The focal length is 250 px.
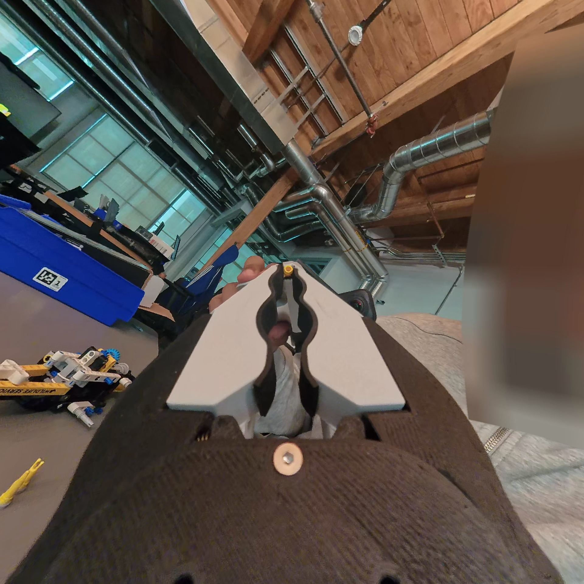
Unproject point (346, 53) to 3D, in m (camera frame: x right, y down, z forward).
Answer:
(0.529, -2.299, 2.360)

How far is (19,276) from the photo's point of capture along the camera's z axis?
0.440m

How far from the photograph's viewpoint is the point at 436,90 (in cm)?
184.2

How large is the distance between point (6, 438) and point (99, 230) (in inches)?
65.91

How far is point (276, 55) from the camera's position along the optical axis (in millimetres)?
2760

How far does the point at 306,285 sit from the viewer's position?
0.115 metres

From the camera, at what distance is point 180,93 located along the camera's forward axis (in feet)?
12.873

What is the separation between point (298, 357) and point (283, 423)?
96 millimetres

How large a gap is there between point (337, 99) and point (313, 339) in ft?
11.598

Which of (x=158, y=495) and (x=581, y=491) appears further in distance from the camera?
(x=581, y=491)

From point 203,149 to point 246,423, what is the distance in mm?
5292

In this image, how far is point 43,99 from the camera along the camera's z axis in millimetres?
4293

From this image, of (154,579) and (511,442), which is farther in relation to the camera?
(511,442)

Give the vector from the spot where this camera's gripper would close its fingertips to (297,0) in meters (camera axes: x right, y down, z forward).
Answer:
(0.046, -2.669, 2.105)

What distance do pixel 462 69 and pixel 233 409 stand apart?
2.518 m

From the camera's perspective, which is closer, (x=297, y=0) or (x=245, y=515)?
(x=245, y=515)

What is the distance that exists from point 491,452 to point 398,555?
28.2 cm

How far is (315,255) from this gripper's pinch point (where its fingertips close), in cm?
410.2

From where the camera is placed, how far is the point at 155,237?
8.358ft

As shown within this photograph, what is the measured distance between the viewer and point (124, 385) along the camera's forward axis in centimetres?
30.6

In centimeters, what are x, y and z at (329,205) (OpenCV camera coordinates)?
(42.9, -99.3, 282.1)

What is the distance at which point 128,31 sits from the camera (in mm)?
3492

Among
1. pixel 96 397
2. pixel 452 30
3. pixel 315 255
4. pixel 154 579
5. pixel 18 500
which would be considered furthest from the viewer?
pixel 315 255

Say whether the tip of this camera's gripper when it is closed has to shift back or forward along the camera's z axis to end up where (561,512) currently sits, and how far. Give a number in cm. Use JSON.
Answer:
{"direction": "forward", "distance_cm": 4.1}

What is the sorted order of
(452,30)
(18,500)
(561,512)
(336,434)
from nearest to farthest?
(336,434) → (18,500) → (561,512) → (452,30)

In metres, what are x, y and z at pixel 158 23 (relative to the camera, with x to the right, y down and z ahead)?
(-1.646, -3.313, 3.024)

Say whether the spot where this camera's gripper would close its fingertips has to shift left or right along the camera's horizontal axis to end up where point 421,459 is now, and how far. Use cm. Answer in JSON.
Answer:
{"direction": "right", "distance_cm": 2.8}
